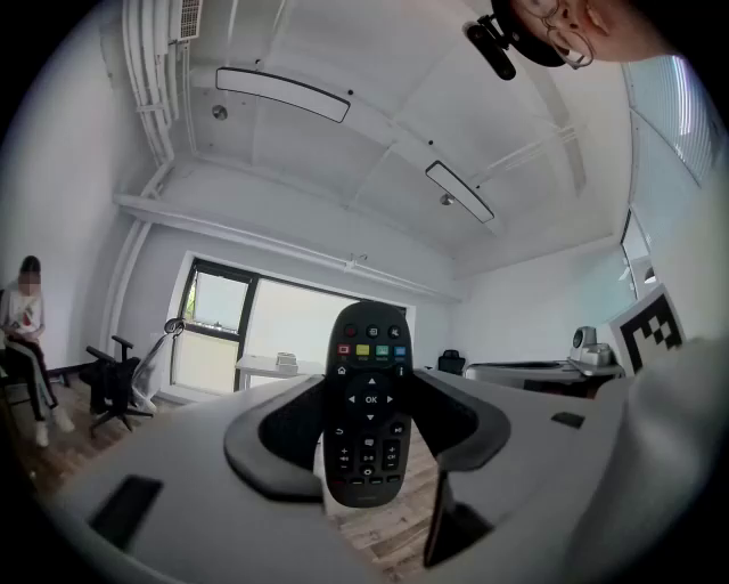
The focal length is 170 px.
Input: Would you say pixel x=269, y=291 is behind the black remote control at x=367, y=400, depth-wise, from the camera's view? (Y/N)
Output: Y
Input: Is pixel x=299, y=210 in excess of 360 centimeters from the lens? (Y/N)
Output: N
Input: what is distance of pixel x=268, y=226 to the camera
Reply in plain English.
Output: From the lens, pixel x=268, y=226 is about 189.9 centimeters away.
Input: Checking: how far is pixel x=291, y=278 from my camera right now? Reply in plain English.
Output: Along the camera's viewing axis, pixel x=291, y=278 is 218.3 centimeters out.
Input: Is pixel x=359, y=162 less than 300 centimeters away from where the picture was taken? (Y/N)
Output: Y
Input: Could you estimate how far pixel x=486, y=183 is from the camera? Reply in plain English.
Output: The camera sees pixel x=486, y=183 at a depth of 200.6 centimeters.
